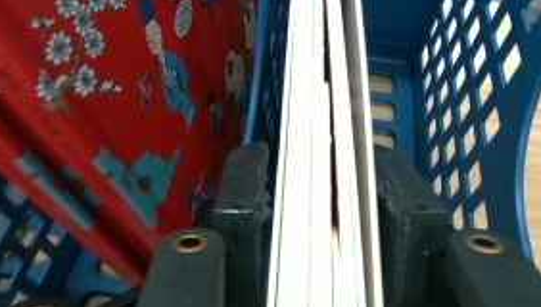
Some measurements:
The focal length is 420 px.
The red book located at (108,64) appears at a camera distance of four inches.
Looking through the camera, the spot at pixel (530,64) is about five inches away.
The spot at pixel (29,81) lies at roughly three inches from the camera.
